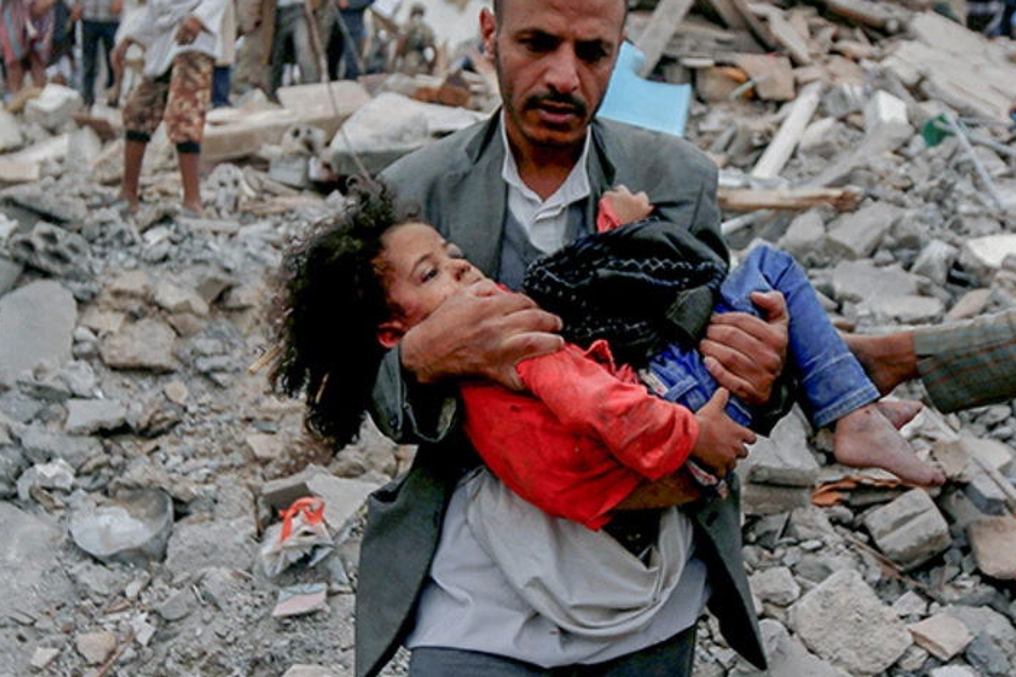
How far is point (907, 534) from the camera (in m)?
4.098
